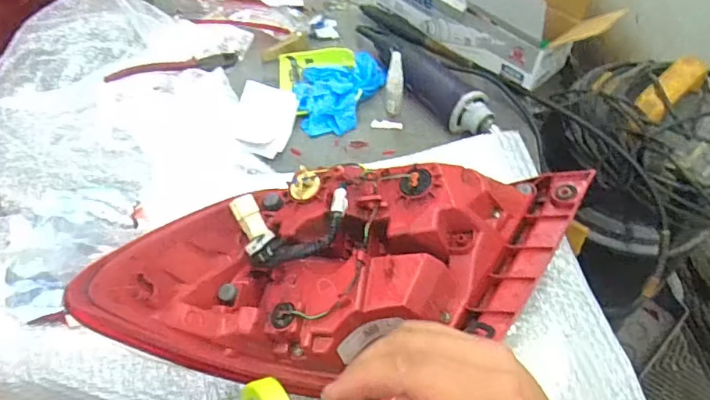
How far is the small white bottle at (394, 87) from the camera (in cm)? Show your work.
Edges: (394, 50), (394, 115)
True size ≈ 8.8 cm
Apparent size = 115 - 50 = 65 px
Focal length ≈ 520 px
Distance from the camera = focal length · true size / apparent size = 520 · 8.8 / 65 = 70.4 cm
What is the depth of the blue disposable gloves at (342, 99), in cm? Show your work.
Edges: (292, 88), (382, 88)
True size ≈ 12.9 cm
Apparent size = 382 - 292 = 90 px
Distance from the camera = focal length · true size / apparent size = 520 · 12.9 / 90 = 74.5 cm
